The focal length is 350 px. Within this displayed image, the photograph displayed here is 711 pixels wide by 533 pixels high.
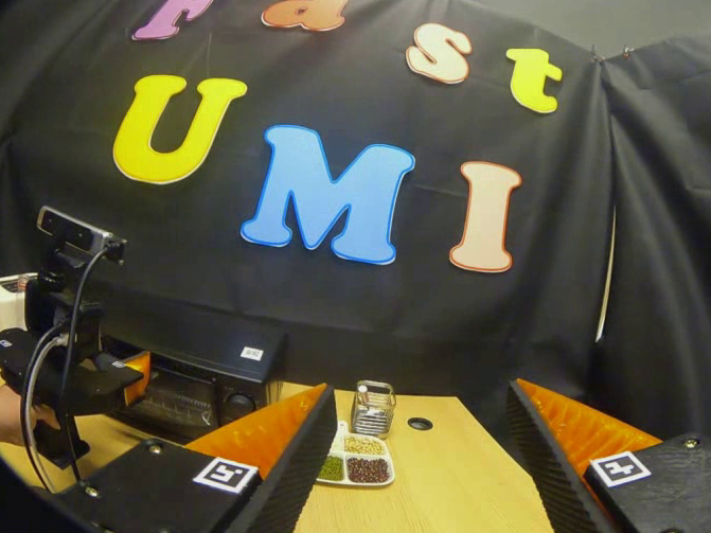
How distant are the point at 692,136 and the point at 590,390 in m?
0.828

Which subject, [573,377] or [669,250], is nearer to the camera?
[669,250]

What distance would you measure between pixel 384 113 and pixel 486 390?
30.99 inches

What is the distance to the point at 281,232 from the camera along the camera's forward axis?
2.243ft

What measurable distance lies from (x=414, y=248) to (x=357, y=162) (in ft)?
0.791

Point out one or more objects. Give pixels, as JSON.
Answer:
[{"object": "worktop", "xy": [446, 515]}]

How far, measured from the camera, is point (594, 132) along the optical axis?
2.392 feet

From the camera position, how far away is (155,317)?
0.505 metres

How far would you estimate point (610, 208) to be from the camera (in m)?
0.722

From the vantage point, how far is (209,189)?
67.0 cm

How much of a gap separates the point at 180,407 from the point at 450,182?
2.330 feet

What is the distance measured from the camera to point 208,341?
1.546 ft

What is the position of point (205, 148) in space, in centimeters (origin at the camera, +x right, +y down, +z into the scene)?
(-34.6, -28.3, 66.1)

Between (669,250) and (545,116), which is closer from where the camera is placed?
(669,250)

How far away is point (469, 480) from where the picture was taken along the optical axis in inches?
16.46

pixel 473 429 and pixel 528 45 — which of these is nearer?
pixel 473 429

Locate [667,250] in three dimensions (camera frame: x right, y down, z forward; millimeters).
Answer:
(742, -30, 562)

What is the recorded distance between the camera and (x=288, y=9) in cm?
65.8
